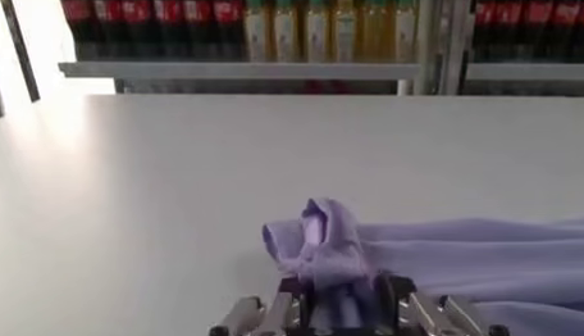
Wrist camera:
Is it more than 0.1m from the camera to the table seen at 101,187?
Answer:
yep
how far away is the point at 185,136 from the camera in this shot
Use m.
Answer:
It's about 0.444m away.
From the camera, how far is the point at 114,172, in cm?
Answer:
It's roughly 37.7cm from the lens.
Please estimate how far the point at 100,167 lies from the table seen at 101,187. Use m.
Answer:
They're about 0.039m apart.
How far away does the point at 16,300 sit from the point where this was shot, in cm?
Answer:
23.9cm or so.
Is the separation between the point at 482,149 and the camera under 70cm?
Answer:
yep
